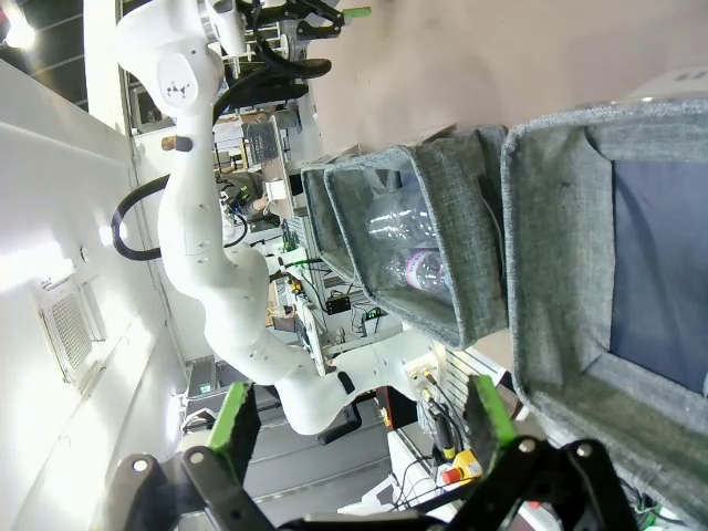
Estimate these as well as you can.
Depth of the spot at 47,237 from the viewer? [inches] 95.8 inches
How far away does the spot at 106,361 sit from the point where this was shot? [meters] 3.021 meters
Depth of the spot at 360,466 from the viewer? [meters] 4.053 meters
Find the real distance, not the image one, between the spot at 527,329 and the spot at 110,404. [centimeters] 350.1 centimeters
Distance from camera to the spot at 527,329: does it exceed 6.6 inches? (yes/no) yes
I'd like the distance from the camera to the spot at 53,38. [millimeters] 3731 millimeters
